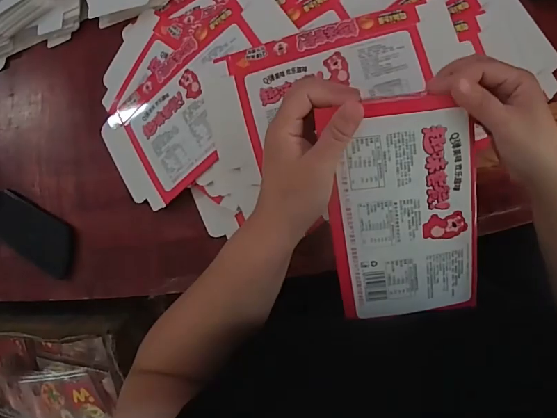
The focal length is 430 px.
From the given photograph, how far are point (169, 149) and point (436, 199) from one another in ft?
1.029

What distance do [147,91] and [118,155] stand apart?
9.0cm

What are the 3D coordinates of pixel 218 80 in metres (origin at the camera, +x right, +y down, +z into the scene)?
(-0.069, -0.137, 0.452)

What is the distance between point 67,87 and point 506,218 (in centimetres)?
60.1

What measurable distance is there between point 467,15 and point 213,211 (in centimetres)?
36.2

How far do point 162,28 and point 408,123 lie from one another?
36.1 centimetres

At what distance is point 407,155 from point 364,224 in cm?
6.7

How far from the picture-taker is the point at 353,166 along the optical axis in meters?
0.323

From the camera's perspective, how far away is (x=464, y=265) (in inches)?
13.71

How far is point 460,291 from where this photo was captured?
0.359 m

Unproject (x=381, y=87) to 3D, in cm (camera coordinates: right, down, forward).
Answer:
(10.4, -12.4, 41.6)

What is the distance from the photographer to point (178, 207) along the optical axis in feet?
1.663

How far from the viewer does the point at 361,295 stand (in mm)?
370

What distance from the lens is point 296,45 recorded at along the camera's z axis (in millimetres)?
428

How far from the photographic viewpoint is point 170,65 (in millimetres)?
488

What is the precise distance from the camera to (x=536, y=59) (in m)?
0.382

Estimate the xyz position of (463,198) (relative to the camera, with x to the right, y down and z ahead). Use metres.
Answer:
(0.147, -0.005, 0.320)

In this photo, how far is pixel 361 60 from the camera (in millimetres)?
417
